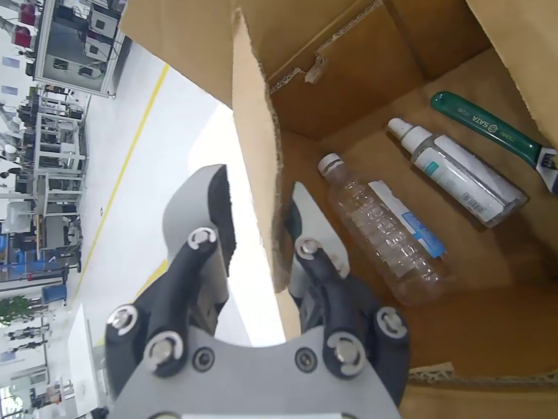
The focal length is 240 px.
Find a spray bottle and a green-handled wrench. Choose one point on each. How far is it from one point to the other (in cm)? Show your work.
Spray bottle: at (457, 177), depth: about 21.2 cm
Green-handled wrench: at (494, 132), depth: about 20.9 cm
Difference across the image: about 5.7 cm
Depth difference = 21.2 - 20.9 = 0.3 cm
Straight-line distance = sqrt(difference across the image^2 + depth difference^2) = sqrt(5.7^2 + 0.3^2) = 5.7 cm
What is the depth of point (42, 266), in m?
4.872
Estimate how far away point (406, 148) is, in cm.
25.6
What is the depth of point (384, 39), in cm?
19.8
